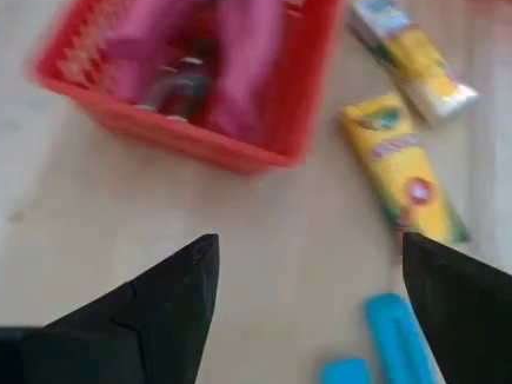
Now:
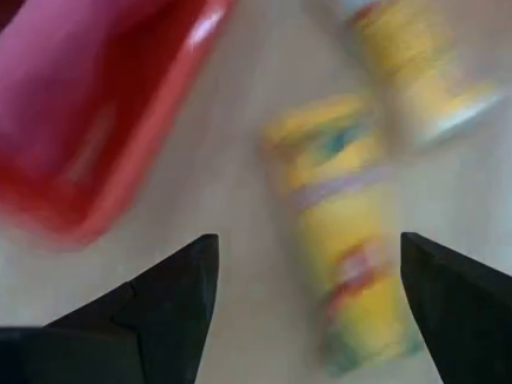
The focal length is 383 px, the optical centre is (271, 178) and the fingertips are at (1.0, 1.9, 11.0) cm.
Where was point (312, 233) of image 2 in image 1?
[385, 172]
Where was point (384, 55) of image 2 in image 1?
[405, 65]
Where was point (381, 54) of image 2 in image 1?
[401, 64]
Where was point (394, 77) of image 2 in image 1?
[414, 78]
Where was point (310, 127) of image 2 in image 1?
[375, 109]
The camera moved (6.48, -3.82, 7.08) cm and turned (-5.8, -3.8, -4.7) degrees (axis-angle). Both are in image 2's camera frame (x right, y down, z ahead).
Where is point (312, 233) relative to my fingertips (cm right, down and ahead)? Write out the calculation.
In image 1: (385, 172)
Lens distortion: small
Without the rotation = (385, 172) rotated by (5.8, 3.8, 4.7) degrees = (416, 143)
Disparity in x = 416 − 312 = 104 px
Pixels from centre = 416 − 271 = 145 px
Depth = (focal length × move right − pixels from centre × move ahead) ÷ disparity = (383 × 6.48 − 145 × 7.08) ÷ 104 = (2481.84 − 1026.6) ÷ 104 = 1455.24 ÷ 104 = 14.0 cm
Right of the camera = (x − centre x) × depth ÷ focal length = (312 − 271) × 14.0 ÷ 383 = 1.5 cm
Down from the camera = (y − centre y) × depth ÷ focal length = (233 − 178) × 14.0 ÷ 383 = 2.0 cm
From the fingertips = (right, down, depth) − fingertips = (1.5, 2.0, 14.0) − (1.0, 1.9, 11.0) = (0.5, 0.1, 3.0) cm
Between the fingers? no
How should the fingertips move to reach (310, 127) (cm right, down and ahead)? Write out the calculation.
In image 1: (375, 109)
Lens distortion: small
Without the rotation = (375, 109) rotated by (5.8, 3.8, 4.7) degrees = (413, 76)
Disparity in x = 413 − 310 = 103 px
Pixels from centre = 413 − 271 = 142 px
Depth = (focal length × move right − pixels from centre × move ahead) ÷ disparity = (383 × 6.48 − 142 × 7.08) ÷ 103 = (2481.84 − 1005.36) ÷ 103 = 1476.48 ÷ 103 = 14.3 cm
Right of the camera = (x − centre x) × depth ÷ focal length = (310 − 271) × 14.3 ÷ 383 = 1.5 cm
Down from the camera = (y − centre y) × depth ÷ focal length = (127 − 178) × 14.3 ÷ 383 = -1.9 cm
From the fingertips = (right, down, depth) − fingertips = (1.5, -1.9, 14.3) − (1.0, 1.9, 11.0) = (0.5, -3.8, 3.3) cm
Between the fingers? no
